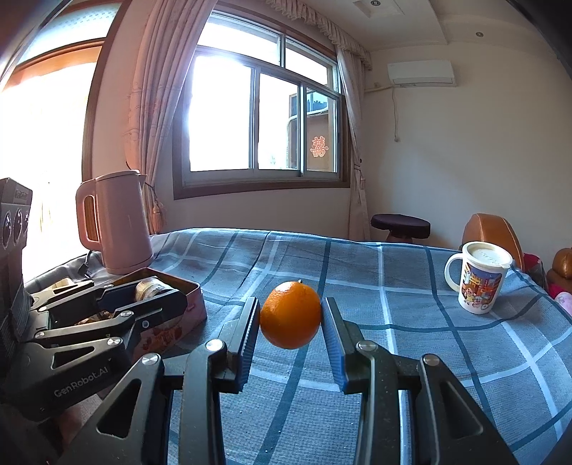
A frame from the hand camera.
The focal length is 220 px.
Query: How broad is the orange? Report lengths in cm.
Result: Around 3.3 cm.
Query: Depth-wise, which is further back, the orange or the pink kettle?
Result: The pink kettle.
